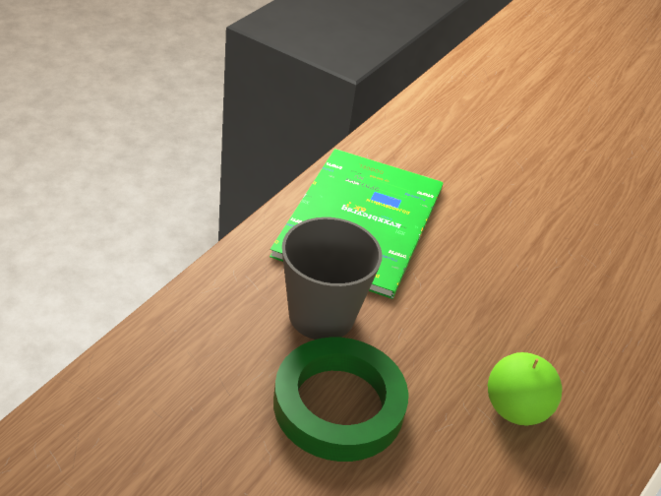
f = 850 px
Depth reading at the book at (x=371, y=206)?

0.929 m

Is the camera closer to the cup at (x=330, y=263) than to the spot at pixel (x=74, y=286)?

yes

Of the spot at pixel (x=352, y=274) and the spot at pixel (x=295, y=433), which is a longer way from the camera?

the spot at pixel (x=352, y=274)

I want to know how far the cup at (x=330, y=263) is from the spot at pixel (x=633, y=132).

0.525 m

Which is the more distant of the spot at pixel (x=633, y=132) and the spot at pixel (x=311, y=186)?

the spot at pixel (x=633, y=132)

